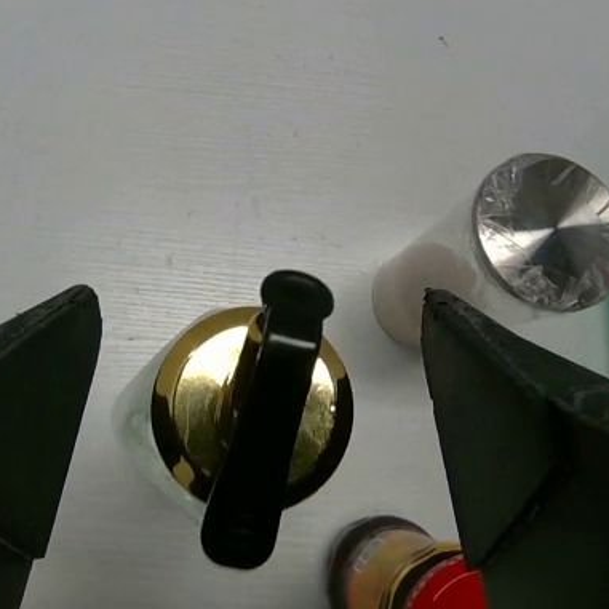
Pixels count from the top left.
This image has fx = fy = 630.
Q: the silver lid less than 30 centimeters from the end effector fingertips
A: Yes.
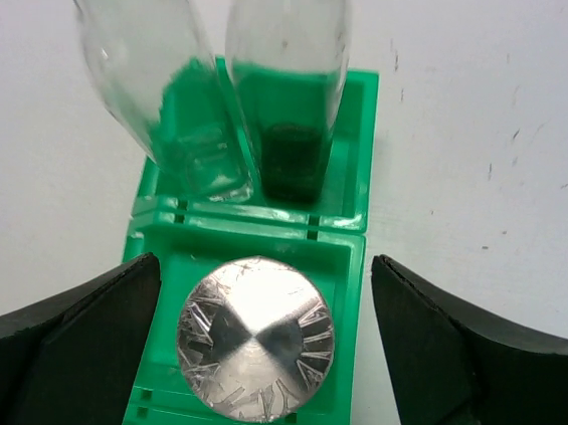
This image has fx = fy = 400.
Q: the silver lid less than 6 centimeters from the end effector fingertips
A: Yes.
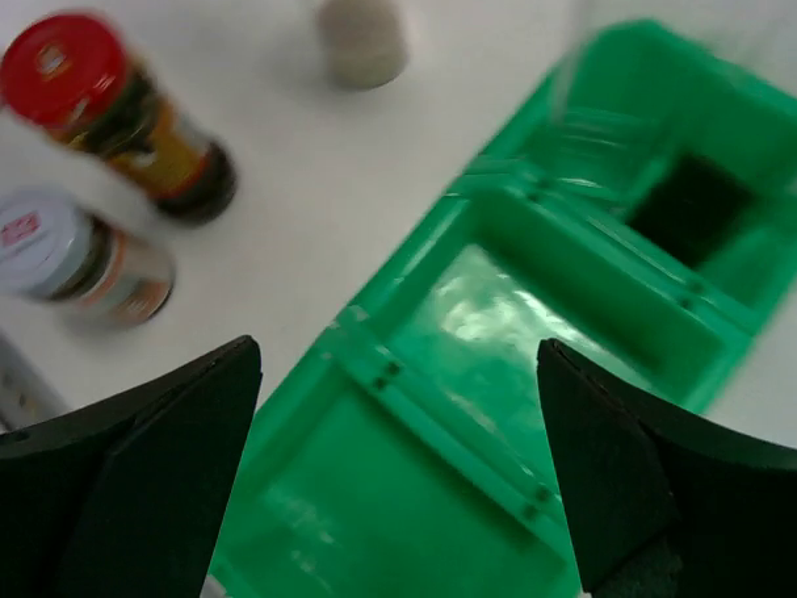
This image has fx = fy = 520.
Q: the red-capped jar at column 71, row 78 less than 40 centimeters from the end effector fingertips
A: Yes.
